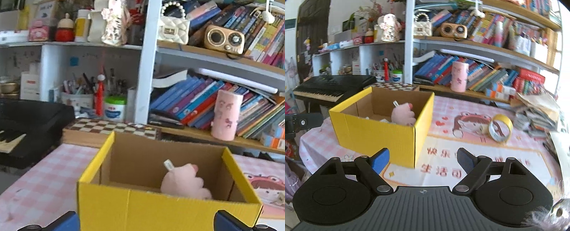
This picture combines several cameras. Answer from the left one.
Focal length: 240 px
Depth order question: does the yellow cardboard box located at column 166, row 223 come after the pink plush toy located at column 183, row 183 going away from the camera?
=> No.
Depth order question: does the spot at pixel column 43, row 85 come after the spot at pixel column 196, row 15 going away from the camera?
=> Yes.
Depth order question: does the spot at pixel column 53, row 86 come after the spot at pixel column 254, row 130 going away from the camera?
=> Yes.
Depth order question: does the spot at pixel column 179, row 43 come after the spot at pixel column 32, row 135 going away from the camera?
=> Yes.
